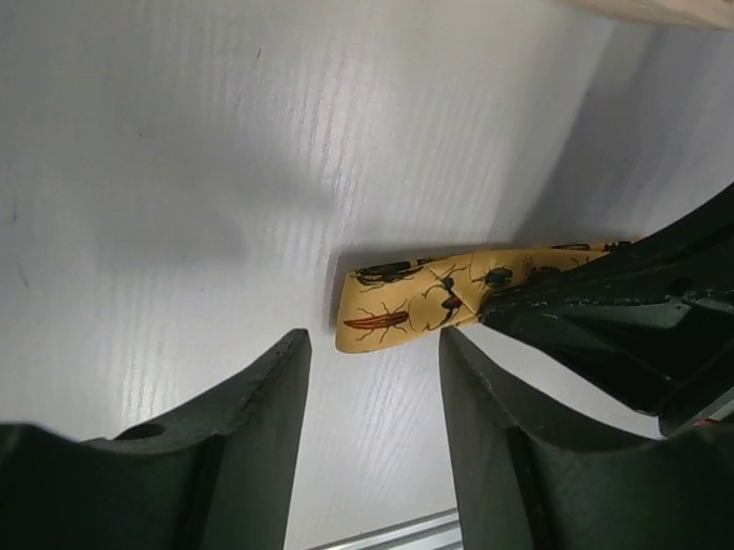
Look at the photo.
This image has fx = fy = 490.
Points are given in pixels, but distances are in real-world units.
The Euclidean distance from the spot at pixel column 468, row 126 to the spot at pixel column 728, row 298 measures 0.10m.
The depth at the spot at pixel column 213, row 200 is 0.14m.
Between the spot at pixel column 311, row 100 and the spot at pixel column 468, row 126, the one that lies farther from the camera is the spot at pixel column 468, row 126.
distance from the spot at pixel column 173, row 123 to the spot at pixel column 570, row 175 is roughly 0.15m
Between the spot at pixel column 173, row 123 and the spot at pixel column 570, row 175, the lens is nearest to the spot at pixel column 173, row 123.
